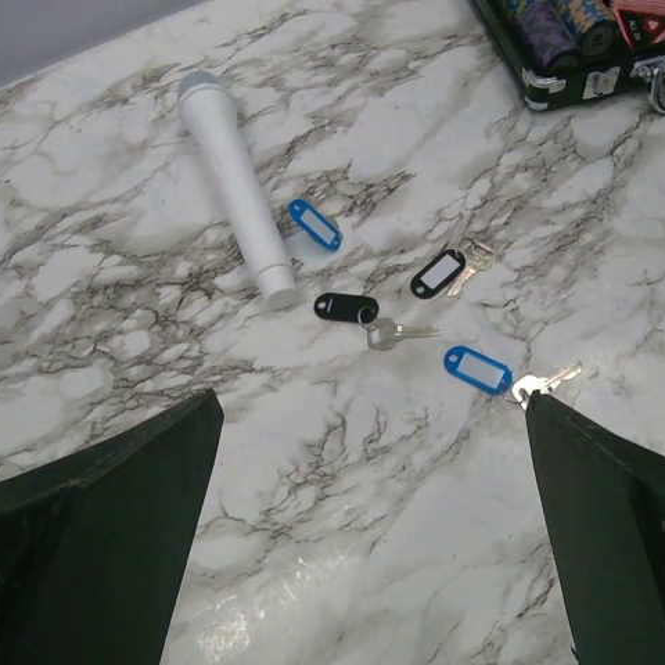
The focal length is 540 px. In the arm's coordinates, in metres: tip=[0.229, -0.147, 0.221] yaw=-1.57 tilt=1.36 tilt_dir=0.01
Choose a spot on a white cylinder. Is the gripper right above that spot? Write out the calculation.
White cylinder: at (208, 111)
Going straight down, the gripper lands at: (406, 526)
Error right in the picture ≈ -0.157 m
Error up in the picture ≈ 0.318 m
Picture right, in the arm's axes = (cos(yaw), sin(yaw)) = (cos(-1.57), sin(-1.57)) = (0.001, -1.000)
Picture up, in the arm's axes = (-sin(yaw), cos(yaw)) = (1.000, 0.001)
Move = error right × picture right + error up × picture up = -0.157 × (0.001, -1.000) + 0.318 × (1.000, 0.001) = (0.318, 0.157) m
New position = tip + move = (0.229, -0.147) + (0.318, 0.157) = (0.547, 0.010) m
Distance to move = √(0.318² + 0.157²) = 0.355 m
Lined up (within 0.02 m)? 0.355 ≥ 0.02, so no
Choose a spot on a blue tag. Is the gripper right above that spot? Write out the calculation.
Blue tag: at (313, 222)
Going straight down, the gripper lands at: (406, 526)
Error right in the picture ≈ -0.068 m
Error up in the picture ≈ 0.218 m
Picture right, in the arm's axes = (cos(yaw), sin(yaw)) = (cos(-1.57), sin(-1.57)) = (0.001, -1.000)
Picture up, in the arm's axes = (-sin(yaw), cos(yaw)) = (1.000, 0.001)
Move = error right × picture right + error up × picture up = -0.068 × (0.001, -1.000) + 0.218 × (1.000, 0.001) = (0.218, 0.068) m
New position = tip + move = (0.229, -0.147) + (0.218, 0.068) = (0.447, -0.079) m
Distance to move = √(0.218² + 0.068²) = 0.228 m
Lined up (within 0.02 m)? 0.228 ≥ 0.02, so no
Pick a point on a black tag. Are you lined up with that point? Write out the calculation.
Black tag: at (449, 263)
Going straight down, the gripper lands at: (406, 526)
Error right in the picture ≈ 0.034 m
Error up in the picture ≈ 0.187 m
Picture right, in the arm's axes = (cos(yaw), sin(yaw)) = (cos(-1.57), sin(-1.57)) = (0.001, -1.000)
Picture up, in the arm's axes = (-sin(yaw), cos(yaw)) = (1.000, 0.001)
Move = error right × picture right + error up × picture up = 0.034 × (0.001, -1.000) + 0.187 × (1.000, 0.001) = (0.187, -0.034) m
New position = tip + move = (0.229, -0.147) + (0.187, -0.034) = (0.416, -0.181) m
Distance to move = √(0.187² + (-0.034)²) = 0.190 m
Lined up (within 0.02 m)? 0.190 ≥ 0.02, so no
